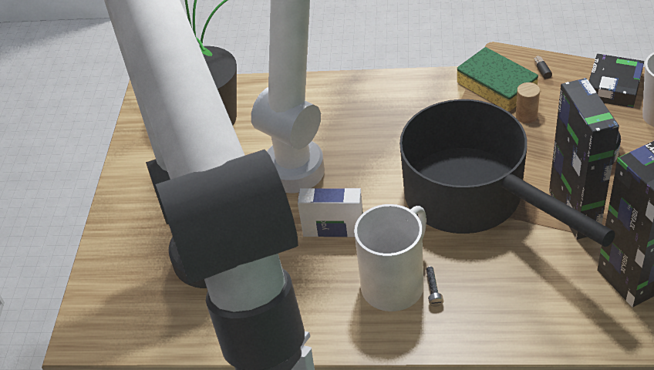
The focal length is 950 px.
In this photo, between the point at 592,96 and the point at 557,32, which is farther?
the point at 557,32

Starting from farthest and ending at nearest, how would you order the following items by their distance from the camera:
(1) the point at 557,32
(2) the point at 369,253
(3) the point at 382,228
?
(1) the point at 557,32 → (3) the point at 382,228 → (2) the point at 369,253

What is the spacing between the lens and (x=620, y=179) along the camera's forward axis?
1089 mm

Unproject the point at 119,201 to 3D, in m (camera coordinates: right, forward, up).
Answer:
(-0.305, 1.392, -0.024)

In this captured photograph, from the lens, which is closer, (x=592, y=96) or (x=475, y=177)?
(x=592, y=96)

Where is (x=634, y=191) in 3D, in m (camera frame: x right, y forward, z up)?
(0.348, 1.072, -0.007)

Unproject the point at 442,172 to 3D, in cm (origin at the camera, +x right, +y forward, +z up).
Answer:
(16.6, 136.4, 1.8)

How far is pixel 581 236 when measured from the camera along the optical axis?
4.128 ft

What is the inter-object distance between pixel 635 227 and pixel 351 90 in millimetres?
559

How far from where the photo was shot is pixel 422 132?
135.0 cm

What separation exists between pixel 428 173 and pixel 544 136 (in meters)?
0.186

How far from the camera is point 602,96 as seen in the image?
4.686 feet

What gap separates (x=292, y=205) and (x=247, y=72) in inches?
59.00

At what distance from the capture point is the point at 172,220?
0.699 m

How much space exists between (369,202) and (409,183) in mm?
88

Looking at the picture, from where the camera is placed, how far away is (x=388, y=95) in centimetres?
149.6

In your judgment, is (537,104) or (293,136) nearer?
(293,136)

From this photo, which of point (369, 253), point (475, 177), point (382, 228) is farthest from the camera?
point (475, 177)

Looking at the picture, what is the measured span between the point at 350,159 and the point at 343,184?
0.051 meters

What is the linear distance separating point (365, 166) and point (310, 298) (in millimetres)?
247

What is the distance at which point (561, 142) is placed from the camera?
123.1 centimetres

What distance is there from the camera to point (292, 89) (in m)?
1.264

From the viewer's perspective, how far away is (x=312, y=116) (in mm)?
1302
